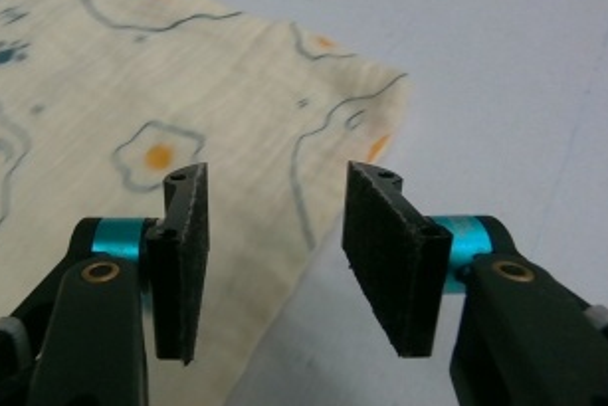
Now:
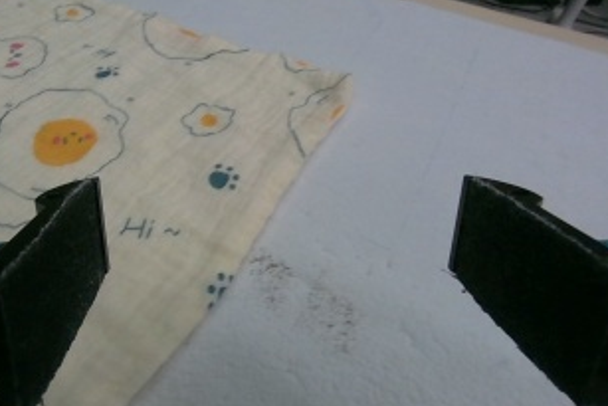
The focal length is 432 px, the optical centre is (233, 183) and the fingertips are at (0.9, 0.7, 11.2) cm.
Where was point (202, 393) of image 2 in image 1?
out of view
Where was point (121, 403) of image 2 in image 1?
out of view
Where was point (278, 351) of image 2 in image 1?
out of view
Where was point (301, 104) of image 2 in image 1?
[317, 126]
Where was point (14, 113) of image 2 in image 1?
out of view
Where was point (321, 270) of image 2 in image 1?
out of view
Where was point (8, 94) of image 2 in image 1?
out of view
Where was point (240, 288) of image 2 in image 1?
out of view
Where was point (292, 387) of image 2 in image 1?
out of view
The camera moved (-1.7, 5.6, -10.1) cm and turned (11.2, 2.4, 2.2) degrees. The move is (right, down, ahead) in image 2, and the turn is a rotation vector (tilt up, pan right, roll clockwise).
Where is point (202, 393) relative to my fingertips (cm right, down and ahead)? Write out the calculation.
Same point in image 1: out of view, so can't triangulate
Depth ≈ 14.7 cm
Right of the camera = (x - centre x) * depth / focal length = (202 - 233) * 14.7 / 432 = -1.1 cm
Down from the camera = (y - centre y) * depth / focal length = (393 - 183) * 14.7 / 432 = 7.1 cm
From the fingertips = (right, down, depth) - fingertips = (-1.1, 7.1, 14.7) - (0.9, 0.7, 11.2) = (-2.0, 6.4, 3.5) cm
Between the fingers? no
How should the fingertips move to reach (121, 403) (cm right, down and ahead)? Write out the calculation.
Same point in image 1: out of view, so can't triangulate
Depth ≈ 14.4 cm
Right of the camera = (x - centre x) * depth / focal length = (121 - 233) * 14.4 / 432 = -3.7 cm
Down from the camera = (y - centre y) * depth / focal length = (403 - 183) * 14.4 / 432 = 7.3 cm
From the fingertips = (right, down, depth) - fingertips = (-3.7, 7.3, 14.4) - (0.9, 0.7, 11.2) = (-4.6, 6.6, 3.2) cm
Between the fingers? no
